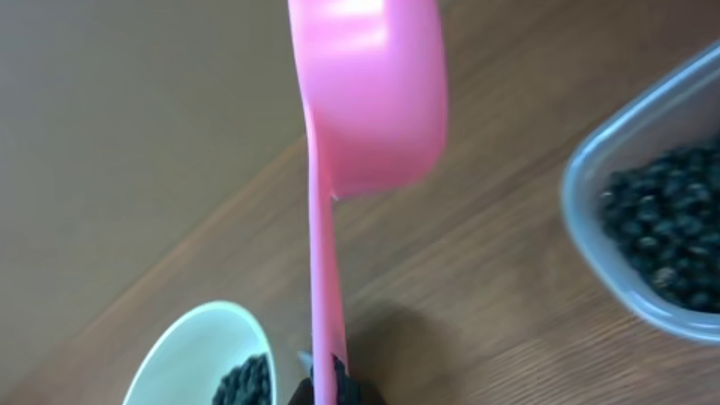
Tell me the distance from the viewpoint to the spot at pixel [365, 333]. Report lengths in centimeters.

roughly 36.8 centimeters

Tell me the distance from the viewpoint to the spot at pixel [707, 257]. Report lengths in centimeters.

roughly 21.5 centimeters

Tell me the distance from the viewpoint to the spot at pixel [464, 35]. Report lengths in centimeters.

roughly 45.4 centimeters

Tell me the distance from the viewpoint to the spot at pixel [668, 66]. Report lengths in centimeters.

roughly 31.9 centimeters

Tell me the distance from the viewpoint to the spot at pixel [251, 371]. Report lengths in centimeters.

roughly 35.4 centimeters

